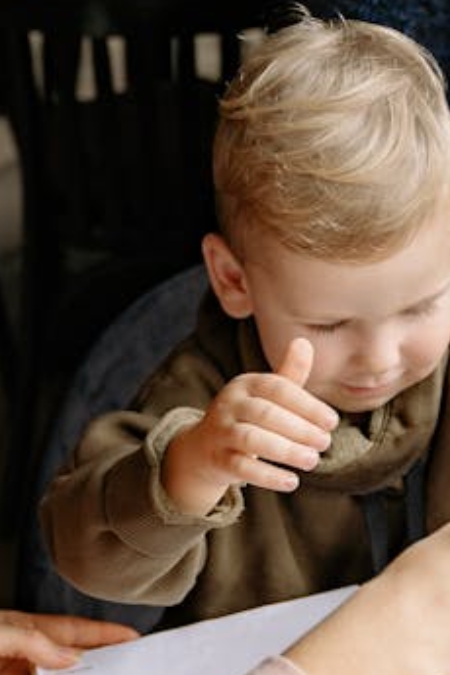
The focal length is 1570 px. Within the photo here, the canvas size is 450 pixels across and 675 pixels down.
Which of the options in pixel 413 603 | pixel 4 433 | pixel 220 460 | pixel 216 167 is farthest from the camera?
pixel 4 433

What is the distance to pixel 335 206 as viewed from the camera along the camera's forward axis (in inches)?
44.4

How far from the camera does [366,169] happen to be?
3.69 ft

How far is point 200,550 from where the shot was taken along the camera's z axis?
1271mm

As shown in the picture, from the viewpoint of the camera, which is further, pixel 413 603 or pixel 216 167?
pixel 216 167

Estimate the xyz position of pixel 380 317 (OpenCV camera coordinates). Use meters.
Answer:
(0.12, -0.01, 1.16)

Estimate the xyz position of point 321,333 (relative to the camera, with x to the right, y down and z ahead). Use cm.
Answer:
(7, 0, 118)

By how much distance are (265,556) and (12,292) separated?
191 cm

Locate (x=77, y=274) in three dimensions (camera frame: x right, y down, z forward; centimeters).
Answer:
(-27, -11, 287)

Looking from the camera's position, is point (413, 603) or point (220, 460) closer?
point (413, 603)

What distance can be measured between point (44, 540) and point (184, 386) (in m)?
0.18

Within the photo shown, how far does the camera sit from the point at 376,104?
1.16 m

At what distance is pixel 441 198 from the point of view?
115cm

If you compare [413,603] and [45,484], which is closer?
[413,603]

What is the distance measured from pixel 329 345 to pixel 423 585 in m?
0.41

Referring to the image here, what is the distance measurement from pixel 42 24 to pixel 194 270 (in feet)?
2.92

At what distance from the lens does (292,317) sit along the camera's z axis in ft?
3.88

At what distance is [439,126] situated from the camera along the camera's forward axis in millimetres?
1183

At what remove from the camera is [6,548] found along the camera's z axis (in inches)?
102

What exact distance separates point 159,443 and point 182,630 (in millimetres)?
154

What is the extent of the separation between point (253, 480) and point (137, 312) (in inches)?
19.6

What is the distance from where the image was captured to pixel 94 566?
48.5 inches

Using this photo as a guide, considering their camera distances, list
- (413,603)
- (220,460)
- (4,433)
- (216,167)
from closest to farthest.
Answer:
1. (413,603)
2. (220,460)
3. (216,167)
4. (4,433)
